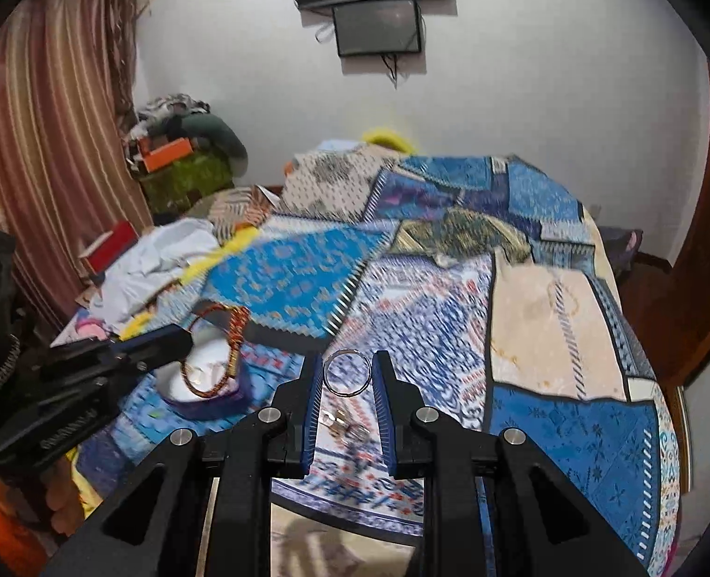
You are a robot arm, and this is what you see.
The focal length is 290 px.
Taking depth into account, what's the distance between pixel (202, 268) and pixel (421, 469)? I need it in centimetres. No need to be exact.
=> About 56 cm.
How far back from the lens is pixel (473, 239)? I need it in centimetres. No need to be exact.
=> About 45 cm.
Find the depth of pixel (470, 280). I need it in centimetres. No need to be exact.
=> About 28 cm.
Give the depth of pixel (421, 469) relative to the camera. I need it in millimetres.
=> About 63 mm.
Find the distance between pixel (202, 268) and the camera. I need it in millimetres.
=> About 515 mm.
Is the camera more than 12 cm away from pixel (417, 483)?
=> Yes.
